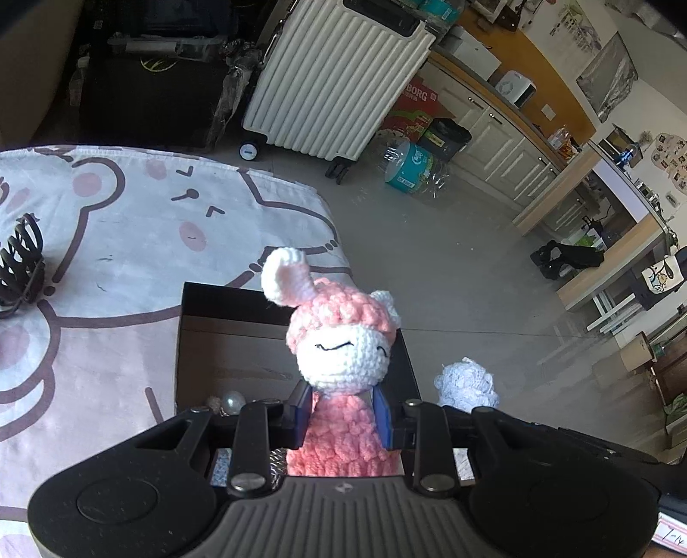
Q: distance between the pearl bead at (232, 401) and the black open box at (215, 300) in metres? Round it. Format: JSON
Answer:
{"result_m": 0.08}
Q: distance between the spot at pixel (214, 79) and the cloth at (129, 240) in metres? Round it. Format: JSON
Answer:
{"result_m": 0.50}
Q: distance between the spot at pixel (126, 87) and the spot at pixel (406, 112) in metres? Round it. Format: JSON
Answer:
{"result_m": 0.94}
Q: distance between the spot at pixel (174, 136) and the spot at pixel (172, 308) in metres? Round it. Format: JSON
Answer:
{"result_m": 0.57}
